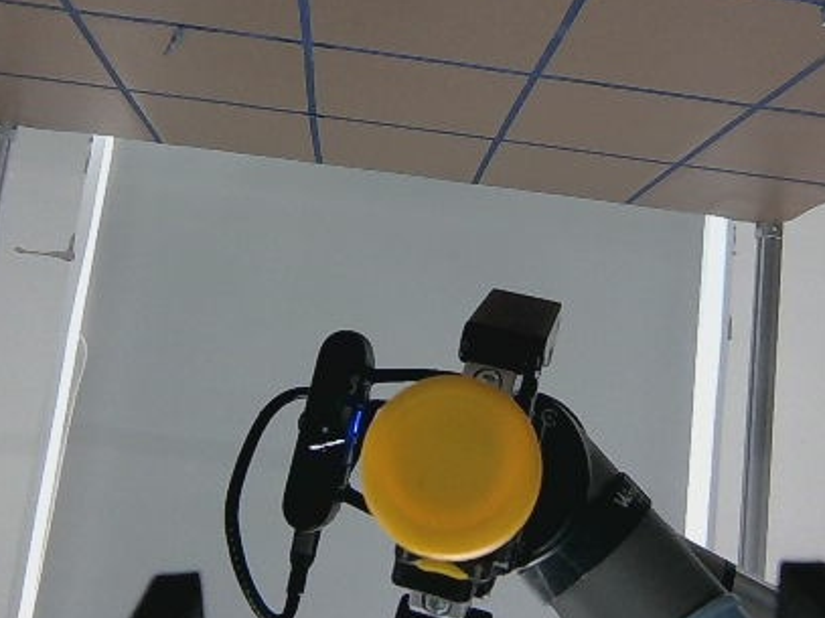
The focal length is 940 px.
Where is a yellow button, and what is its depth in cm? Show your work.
Pixel: (448, 452)
Opposite edges: (451, 375), (451, 560)
Apparent size = 560 − 375 = 185 px
Real size ≈ 3.9 cm
Distance = focal length × real size / apparent size = 940 × 3.9 / 185 = 19.8 cm
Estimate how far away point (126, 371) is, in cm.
240.8
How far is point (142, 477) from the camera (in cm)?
237.5
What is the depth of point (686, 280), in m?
2.467
